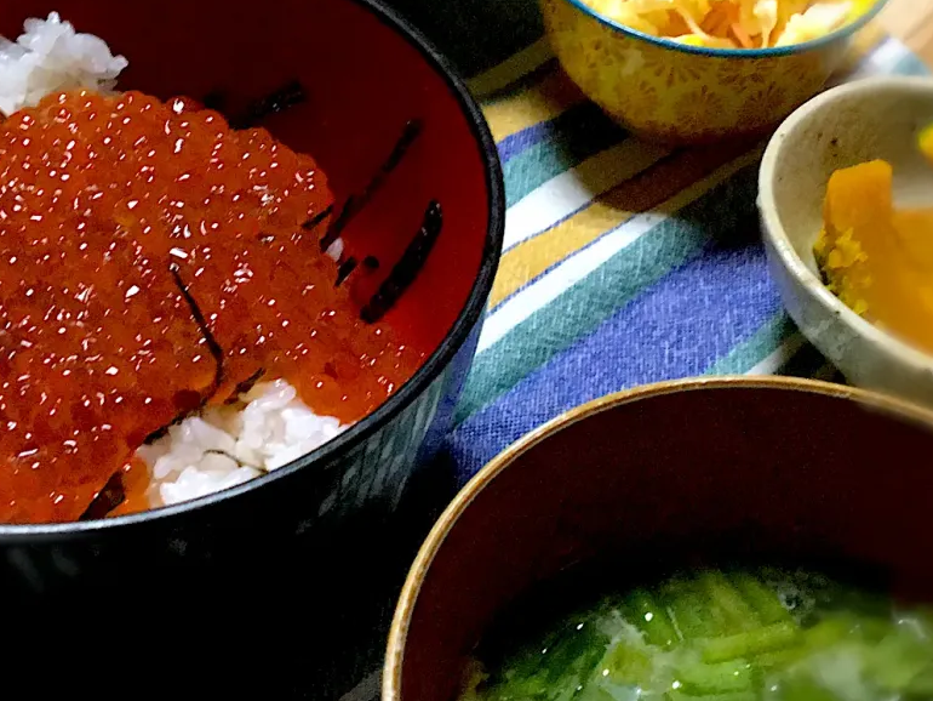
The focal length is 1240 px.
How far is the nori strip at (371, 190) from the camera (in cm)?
28.6
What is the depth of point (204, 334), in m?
0.241
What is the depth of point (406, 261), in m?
0.269
